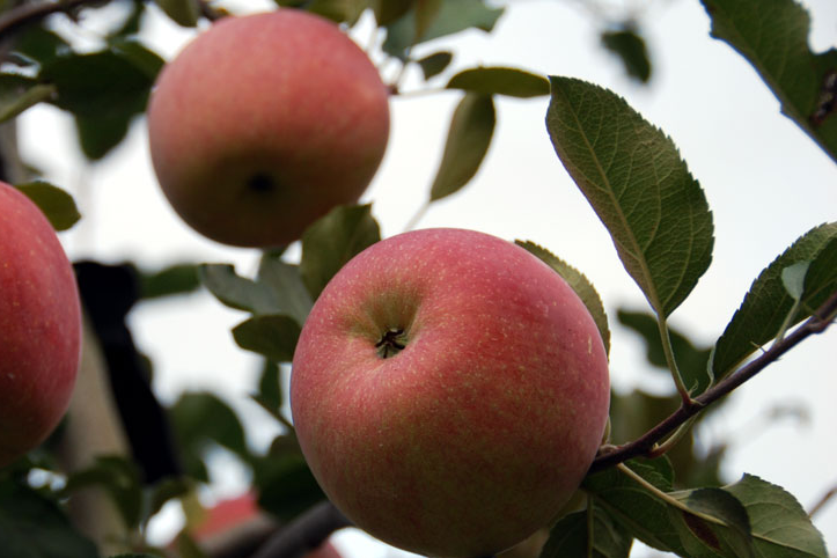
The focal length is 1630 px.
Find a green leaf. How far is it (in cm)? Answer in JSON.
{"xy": [633, 188], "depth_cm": 41.9}
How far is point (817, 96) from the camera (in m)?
0.387
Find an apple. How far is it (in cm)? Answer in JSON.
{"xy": [448, 393], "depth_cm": 39.8}
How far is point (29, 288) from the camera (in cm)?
46.5
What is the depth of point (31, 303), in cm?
46.4
